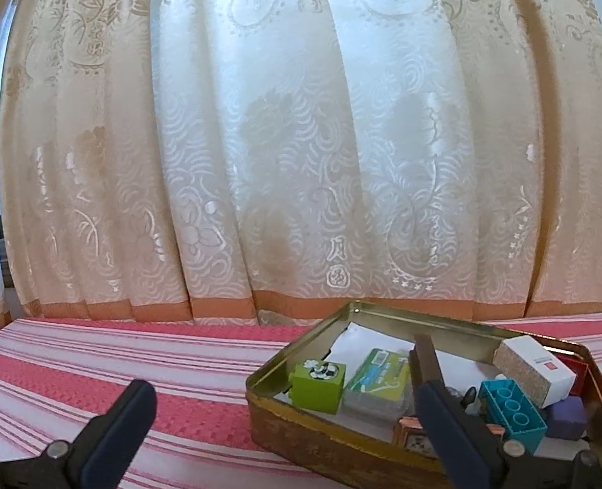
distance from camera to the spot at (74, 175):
14.4in
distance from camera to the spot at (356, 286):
15.4in
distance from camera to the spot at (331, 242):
14.8in
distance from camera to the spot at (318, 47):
12.7in
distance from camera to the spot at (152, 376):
11.1in
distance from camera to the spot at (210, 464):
6.9in
